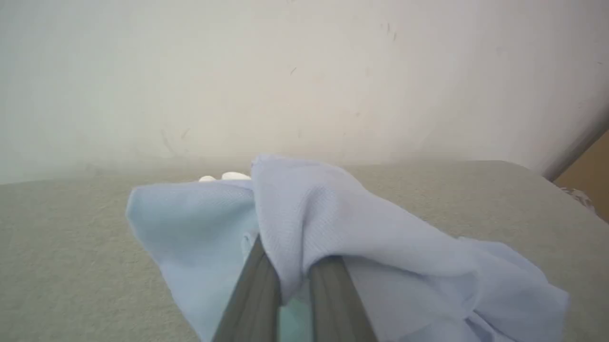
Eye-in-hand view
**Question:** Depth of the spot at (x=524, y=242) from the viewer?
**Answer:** approx. 12.7 in

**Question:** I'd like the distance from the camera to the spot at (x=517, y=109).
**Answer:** approx. 24.5 in

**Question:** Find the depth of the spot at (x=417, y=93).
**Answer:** approx. 20.4 in

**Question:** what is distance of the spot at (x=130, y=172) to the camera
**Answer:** approx. 19.2 in

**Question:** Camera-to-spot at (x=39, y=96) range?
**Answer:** approx. 14.1 in

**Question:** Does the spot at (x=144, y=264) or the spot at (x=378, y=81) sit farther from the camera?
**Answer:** the spot at (x=378, y=81)

